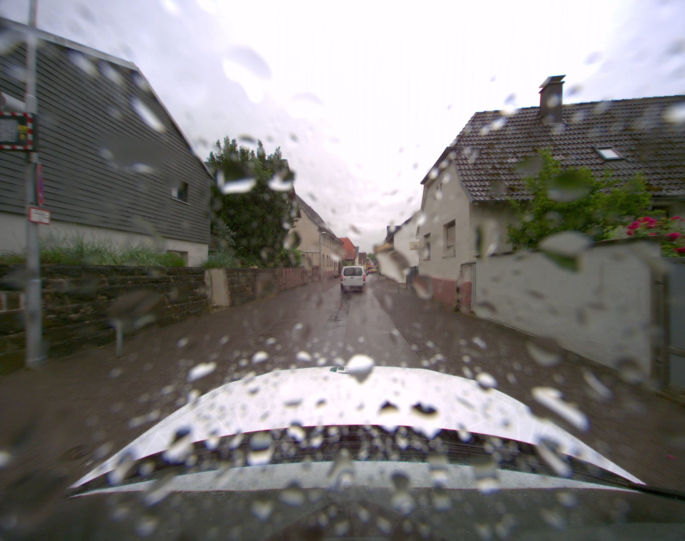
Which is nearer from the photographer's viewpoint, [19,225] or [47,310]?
[47,310]

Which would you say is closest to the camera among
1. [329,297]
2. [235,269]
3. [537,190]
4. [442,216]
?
[537,190]

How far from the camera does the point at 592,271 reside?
3954mm

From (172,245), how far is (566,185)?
11.3 meters

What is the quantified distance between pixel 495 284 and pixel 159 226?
32.5ft

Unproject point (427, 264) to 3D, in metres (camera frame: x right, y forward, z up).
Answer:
(4.29, 13.67, 0.22)

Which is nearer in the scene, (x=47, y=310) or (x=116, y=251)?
(x=47, y=310)

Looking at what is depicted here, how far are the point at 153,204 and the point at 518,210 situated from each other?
35.1 feet

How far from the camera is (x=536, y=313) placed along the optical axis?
5.21m

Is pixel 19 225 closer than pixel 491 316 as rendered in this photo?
Yes

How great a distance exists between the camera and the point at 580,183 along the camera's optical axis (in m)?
5.44

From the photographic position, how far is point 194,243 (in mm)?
9671

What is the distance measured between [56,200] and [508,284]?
994 centimetres

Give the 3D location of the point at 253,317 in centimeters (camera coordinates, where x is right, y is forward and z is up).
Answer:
(-283, 774, -145)

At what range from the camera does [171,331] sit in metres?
5.78

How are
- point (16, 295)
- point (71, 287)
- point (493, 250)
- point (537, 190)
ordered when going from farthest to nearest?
1. point (493, 250)
2. point (537, 190)
3. point (71, 287)
4. point (16, 295)

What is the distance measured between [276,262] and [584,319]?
15.2m

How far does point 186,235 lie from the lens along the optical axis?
9144 millimetres

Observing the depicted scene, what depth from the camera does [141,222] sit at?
7263 mm

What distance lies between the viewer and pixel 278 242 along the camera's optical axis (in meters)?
13.6

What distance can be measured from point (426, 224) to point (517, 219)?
5.90 metres

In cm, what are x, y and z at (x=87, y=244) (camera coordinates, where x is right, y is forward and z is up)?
(-536, 529, 50)

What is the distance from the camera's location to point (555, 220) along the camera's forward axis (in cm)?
660
